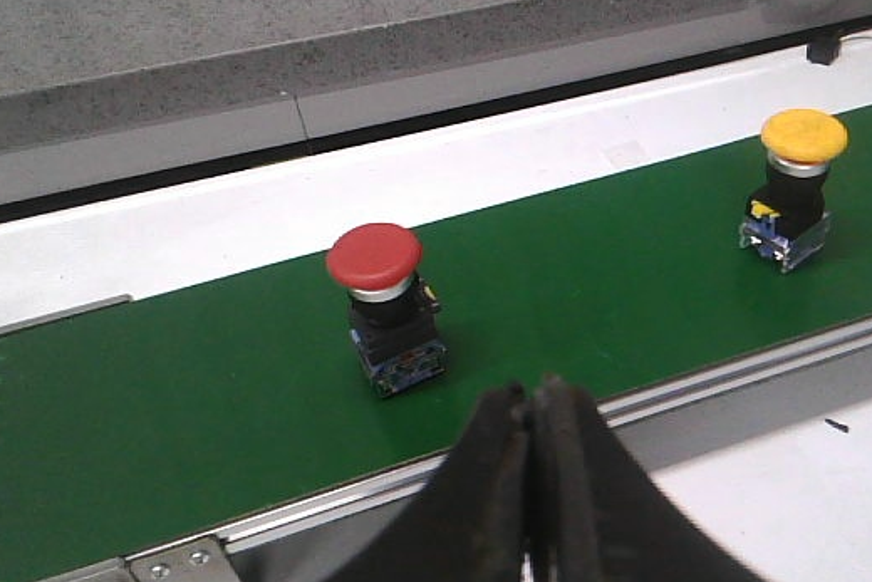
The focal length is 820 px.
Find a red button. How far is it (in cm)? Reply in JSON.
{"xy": [374, 255], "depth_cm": 33.5}
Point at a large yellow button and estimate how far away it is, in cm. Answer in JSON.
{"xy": [800, 135], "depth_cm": 37.7}
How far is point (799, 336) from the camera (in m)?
0.380
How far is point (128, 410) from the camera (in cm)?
37.8
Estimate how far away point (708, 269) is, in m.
0.416
